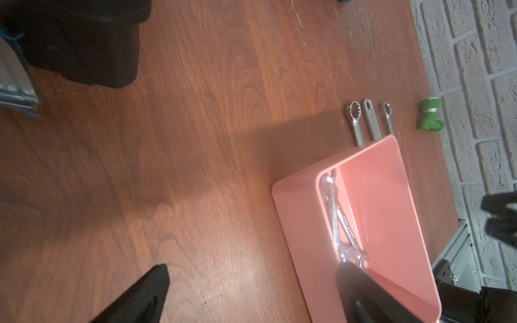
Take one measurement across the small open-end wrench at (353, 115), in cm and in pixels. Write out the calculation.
Physical size ≈ 6.3 cm
Opposite edges: (352, 102), (355, 138)
Size in pixels = √((355 − 352)² + (138 − 102)²) = 36 px
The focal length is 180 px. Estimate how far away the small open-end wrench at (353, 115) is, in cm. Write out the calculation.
Depth = focal length × physical size ÷ size in pixels = 180 × 6.3 ÷ 36 = 31.5 cm
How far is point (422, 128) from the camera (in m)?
0.458
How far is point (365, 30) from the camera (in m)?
0.385
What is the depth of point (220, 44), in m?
0.214
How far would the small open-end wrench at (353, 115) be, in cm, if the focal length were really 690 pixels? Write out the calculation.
Depth = focal length × physical size ÷ size in pixels = 690 × 6.3 ÷ 36 = 120.8 cm
